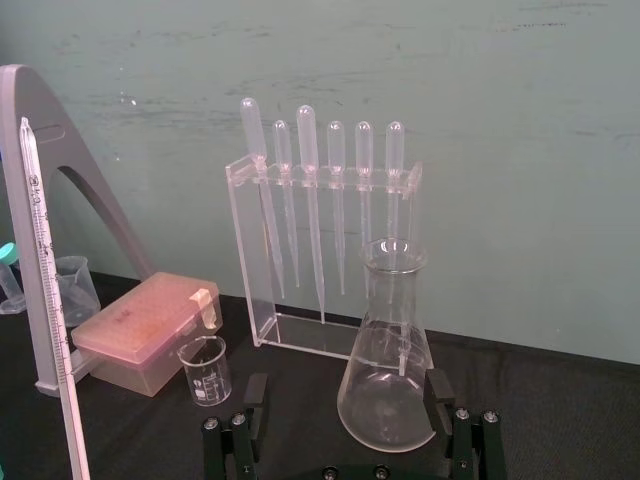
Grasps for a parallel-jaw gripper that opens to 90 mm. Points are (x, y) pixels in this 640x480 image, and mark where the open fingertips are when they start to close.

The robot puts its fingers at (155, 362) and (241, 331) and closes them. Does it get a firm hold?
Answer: No

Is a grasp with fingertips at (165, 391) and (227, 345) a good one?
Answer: Yes

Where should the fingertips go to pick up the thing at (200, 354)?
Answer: [[173, 385], [241, 361]]

